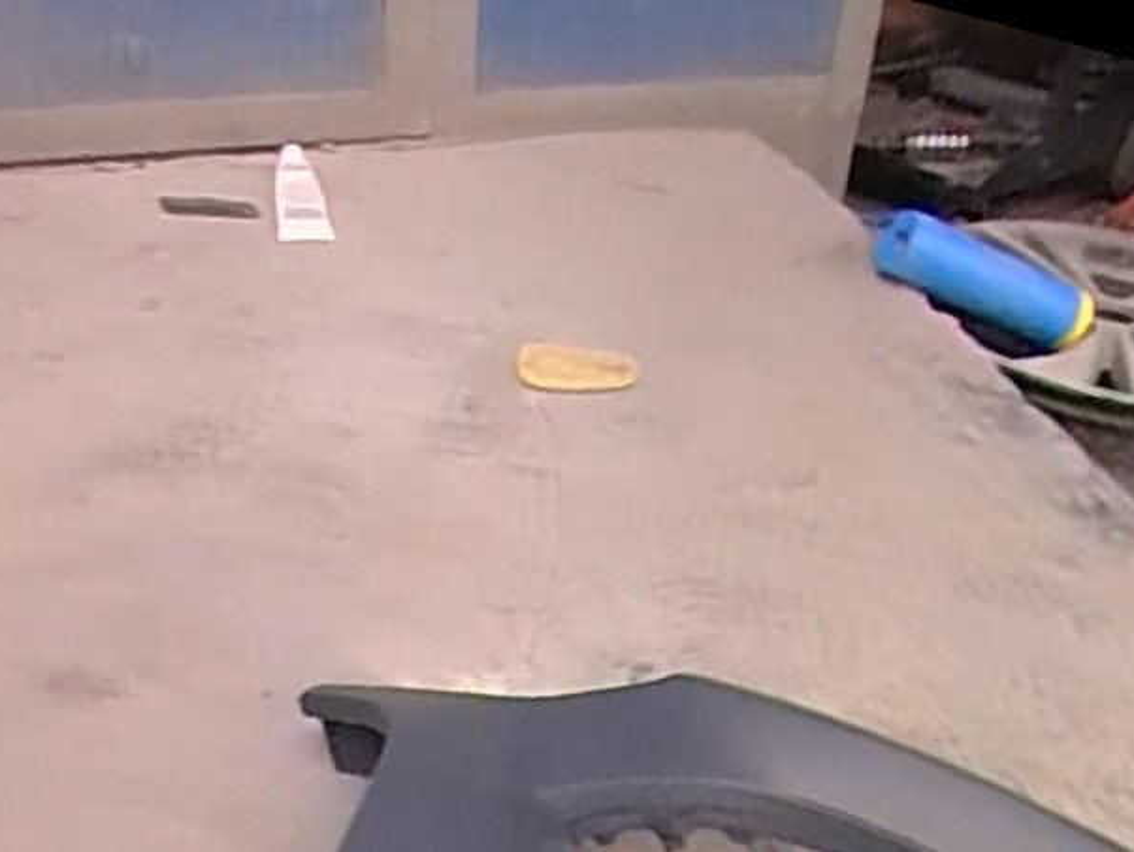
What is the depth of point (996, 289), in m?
1.359
